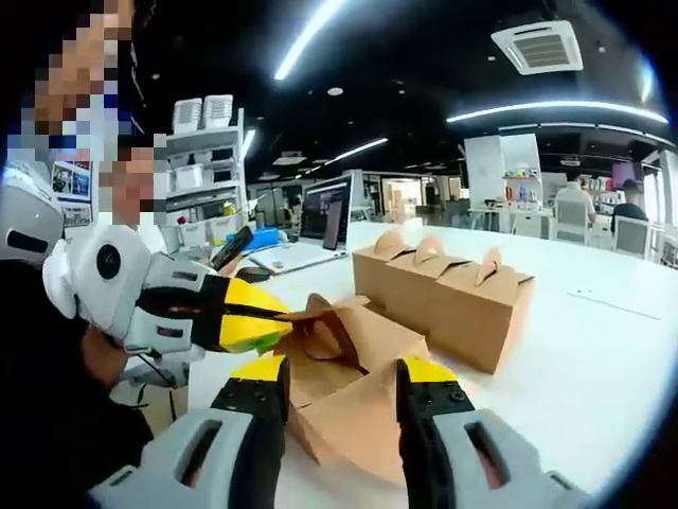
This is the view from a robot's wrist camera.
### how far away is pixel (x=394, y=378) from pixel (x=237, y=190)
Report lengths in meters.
2.198 m

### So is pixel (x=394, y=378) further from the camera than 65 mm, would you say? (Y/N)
Y

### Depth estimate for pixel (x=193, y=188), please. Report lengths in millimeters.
1674 mm

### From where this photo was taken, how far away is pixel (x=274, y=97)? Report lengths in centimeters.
258.7 cm

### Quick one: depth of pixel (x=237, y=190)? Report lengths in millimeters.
1920 mm

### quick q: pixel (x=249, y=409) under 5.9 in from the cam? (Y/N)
Y

